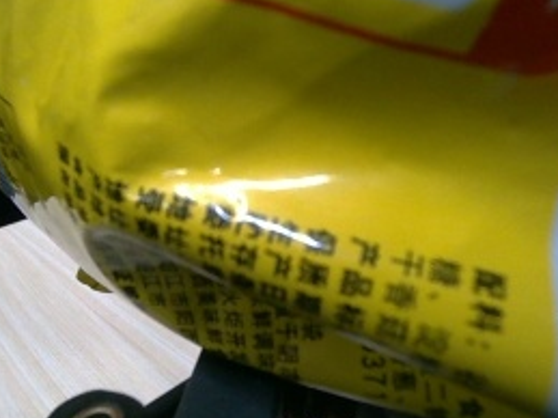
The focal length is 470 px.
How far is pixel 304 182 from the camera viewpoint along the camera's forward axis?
5.5 cm

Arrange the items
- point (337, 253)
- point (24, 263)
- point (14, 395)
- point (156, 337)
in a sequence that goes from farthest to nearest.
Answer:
point (24, 263) → point (156, 337) → point (14, 395) → point (337, 253)

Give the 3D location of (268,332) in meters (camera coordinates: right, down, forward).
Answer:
(-0.001, 0.016, 0.061)

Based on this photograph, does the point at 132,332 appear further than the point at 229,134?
Yes

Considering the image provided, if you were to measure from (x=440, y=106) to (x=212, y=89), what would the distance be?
0.083 feet

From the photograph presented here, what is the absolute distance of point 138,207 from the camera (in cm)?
5.5

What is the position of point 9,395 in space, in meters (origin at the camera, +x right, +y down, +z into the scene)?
(-0.142, 0.099, 0.235)

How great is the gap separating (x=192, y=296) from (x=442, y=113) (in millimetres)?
37

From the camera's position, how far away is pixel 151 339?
10.93 inches

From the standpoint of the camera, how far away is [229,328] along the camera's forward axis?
2.46 inches

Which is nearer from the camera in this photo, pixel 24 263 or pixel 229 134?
pixel 229 134

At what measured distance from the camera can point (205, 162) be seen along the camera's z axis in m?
0.056

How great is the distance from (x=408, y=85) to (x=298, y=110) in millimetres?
12

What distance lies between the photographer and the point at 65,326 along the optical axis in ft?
0.944

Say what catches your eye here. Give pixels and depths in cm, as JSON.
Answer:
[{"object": "bag", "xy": [354, 177], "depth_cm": 5.4}]

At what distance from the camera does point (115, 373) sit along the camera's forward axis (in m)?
0.252

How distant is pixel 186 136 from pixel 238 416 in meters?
0.036

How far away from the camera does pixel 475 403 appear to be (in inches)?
2.15
